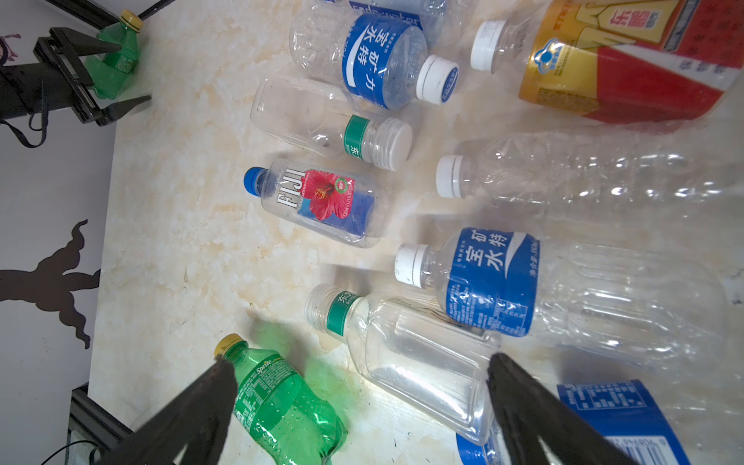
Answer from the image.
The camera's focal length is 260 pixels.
Q: To put the Fiji bottle at column 322, row 201 where the red-gold labelled bottle at column 628, row 60 is, should it go right or left in the photo?
A: Right.
Q: To land on the Fiji bottle at column 322, row 201, should the red-gold labelled bottle at column 628, row 60 move up or down on screen?
A: Down.
Q: The Fiji bottle at column 322, row 201 is staying where it is; to get the red-gold labelled bottle at column 628, row 60 there, must it go farther from the camera or closer to it?
A: Farther.
